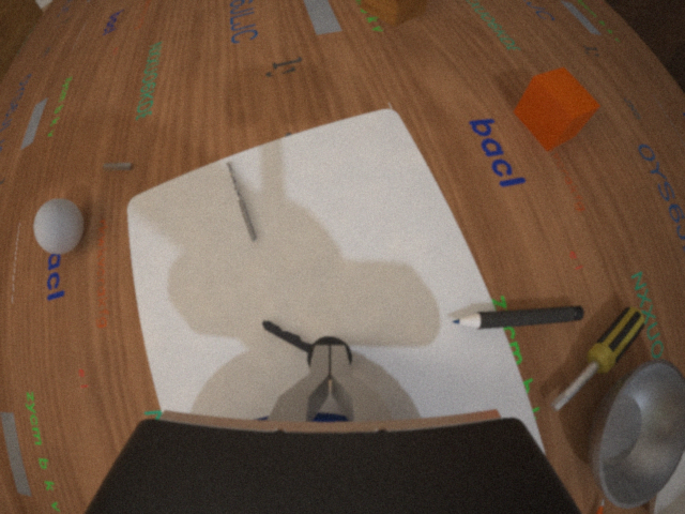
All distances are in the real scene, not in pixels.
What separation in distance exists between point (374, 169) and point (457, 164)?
0.060 meters

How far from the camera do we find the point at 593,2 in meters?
0.322

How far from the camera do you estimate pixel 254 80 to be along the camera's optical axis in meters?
0.253

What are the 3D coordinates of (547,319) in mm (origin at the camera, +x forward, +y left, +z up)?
(178, -125, -38)

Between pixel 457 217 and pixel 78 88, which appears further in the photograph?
pixel 78 88

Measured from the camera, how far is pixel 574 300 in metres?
0.191

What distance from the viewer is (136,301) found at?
0.650 feet

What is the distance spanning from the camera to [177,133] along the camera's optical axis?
0.239 meters

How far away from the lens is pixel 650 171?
8.79 inches

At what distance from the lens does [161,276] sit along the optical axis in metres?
0.201

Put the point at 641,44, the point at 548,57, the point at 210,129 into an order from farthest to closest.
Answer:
the point at 641,44 > the point at 548,57 > the point at 210,129

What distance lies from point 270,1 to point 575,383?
17.46 inches

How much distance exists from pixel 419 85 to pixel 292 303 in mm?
197

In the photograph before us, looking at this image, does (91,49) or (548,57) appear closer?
(548,57)

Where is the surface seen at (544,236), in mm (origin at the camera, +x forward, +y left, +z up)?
(206, -140, 14)

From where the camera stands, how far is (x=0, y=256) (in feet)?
0.696

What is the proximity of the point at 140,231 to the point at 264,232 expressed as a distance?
0.095m
